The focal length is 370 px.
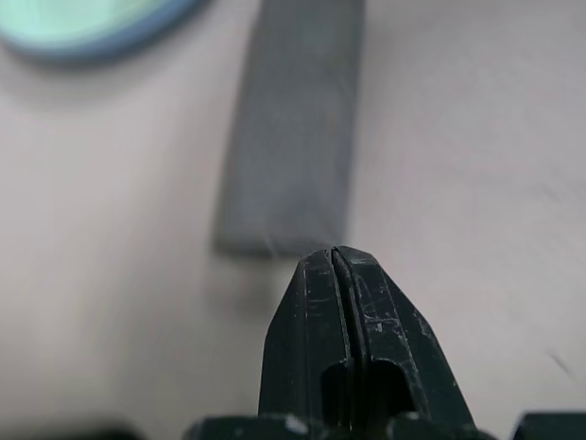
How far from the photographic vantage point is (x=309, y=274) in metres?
0.080

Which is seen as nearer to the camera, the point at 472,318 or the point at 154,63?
the point at 472,318

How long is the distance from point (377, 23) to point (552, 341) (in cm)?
17.0

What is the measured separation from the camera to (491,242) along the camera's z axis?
151mm

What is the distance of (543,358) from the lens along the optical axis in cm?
13.5

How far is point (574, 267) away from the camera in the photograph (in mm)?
143

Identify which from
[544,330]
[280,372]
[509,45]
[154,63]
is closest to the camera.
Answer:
[280,372]

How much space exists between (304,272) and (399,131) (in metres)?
0.118

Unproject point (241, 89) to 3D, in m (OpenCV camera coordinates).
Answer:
(-0.027, -0.069, 0.196)

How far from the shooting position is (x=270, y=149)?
180 millimetres

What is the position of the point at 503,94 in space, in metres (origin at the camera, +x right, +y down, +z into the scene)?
(0.099, -0.059, 0.172)

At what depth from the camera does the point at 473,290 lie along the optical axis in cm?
14.7

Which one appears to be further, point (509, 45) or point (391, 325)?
point (509, 45)

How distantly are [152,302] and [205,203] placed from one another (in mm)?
51

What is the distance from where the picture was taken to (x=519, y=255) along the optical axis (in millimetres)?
148

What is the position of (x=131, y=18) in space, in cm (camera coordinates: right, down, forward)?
(-9.6, -12.0, 22.0)

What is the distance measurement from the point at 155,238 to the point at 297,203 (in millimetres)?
71

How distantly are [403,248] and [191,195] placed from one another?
10.2 cm

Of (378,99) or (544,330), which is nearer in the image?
(544,330)

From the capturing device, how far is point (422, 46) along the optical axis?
0.188m

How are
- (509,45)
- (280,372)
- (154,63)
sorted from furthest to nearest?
(154,63), (509,45), (280,372)

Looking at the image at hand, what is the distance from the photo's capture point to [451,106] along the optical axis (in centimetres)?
17.5

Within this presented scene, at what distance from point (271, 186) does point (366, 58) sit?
0.276 feet
